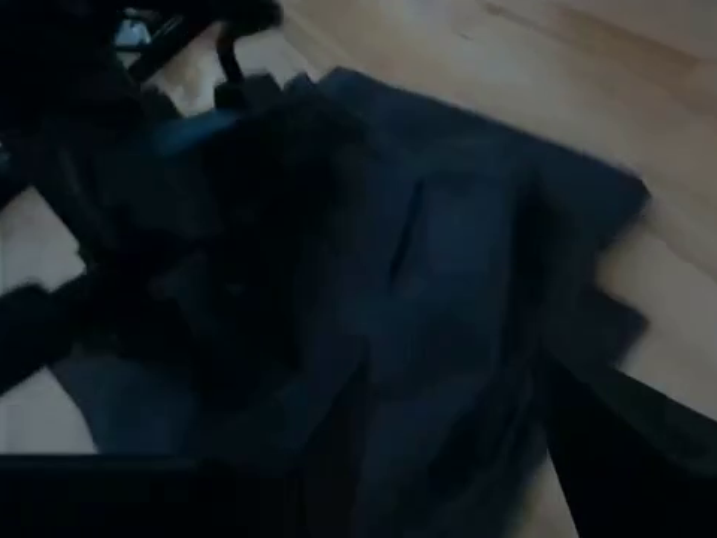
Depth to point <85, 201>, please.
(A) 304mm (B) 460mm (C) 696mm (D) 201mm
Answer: D
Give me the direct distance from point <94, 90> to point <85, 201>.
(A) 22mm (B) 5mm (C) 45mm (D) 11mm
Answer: C
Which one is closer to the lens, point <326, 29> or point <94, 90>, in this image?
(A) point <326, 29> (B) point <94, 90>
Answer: B
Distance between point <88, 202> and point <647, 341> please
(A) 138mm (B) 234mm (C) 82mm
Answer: B
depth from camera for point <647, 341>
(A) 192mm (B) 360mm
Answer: A
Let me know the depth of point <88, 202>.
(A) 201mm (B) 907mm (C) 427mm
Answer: A
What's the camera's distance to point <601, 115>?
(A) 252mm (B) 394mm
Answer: A
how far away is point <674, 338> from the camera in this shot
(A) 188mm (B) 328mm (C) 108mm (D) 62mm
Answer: A
